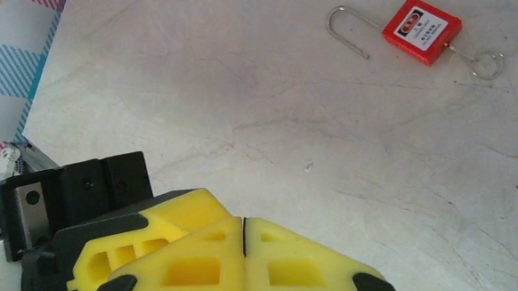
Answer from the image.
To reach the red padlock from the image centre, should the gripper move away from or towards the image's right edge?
towards
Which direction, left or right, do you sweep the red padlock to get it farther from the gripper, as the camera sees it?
right
